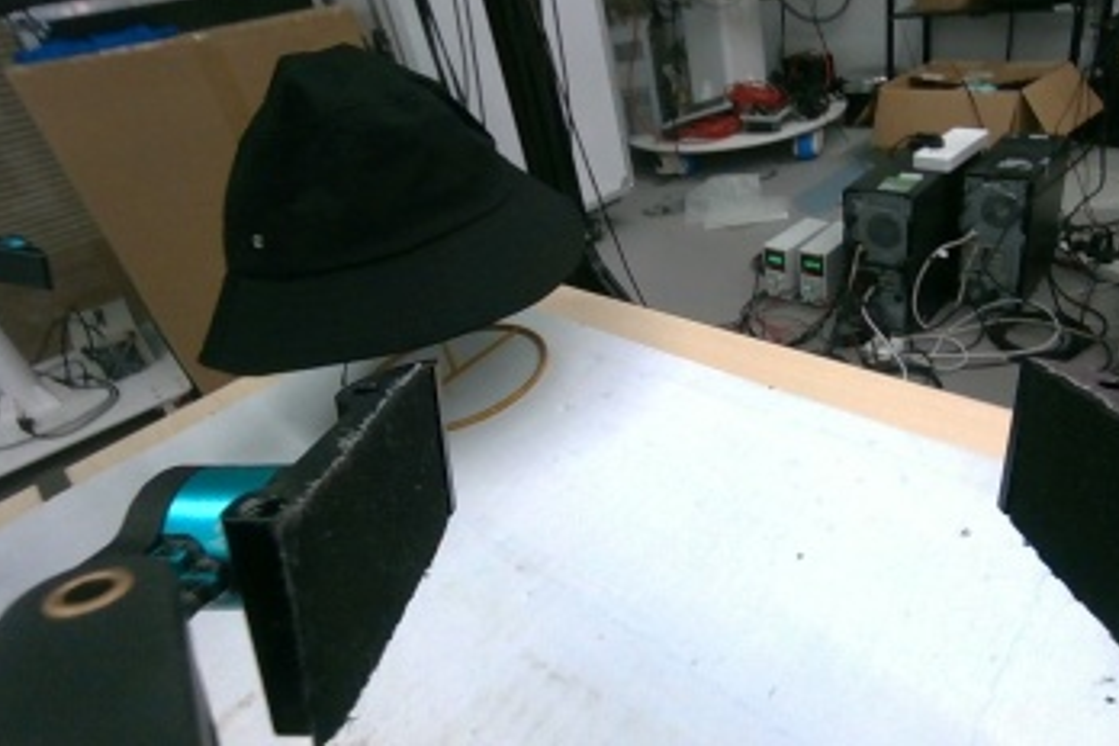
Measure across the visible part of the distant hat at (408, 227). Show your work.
Real size ≈ 23.3 cm
Edges: (225, 199), (587, 256)
Size in the image = √((587 − 225)² + (256 − 199)²) = 366 px
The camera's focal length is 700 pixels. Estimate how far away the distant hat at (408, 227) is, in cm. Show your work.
Distance from the camera = focal length × real size ÷ size in the image = 700 × 23.3 ÷ 366 = 44.6 cm
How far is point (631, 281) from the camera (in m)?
2.211
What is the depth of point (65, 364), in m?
2.036
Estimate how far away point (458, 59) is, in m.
1.413
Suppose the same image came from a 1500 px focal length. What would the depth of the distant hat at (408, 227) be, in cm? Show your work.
Distance from the camera = focal length × real size ÷ size in the image = 1500 × 23.3 ÷ 366 = 95.5 cm
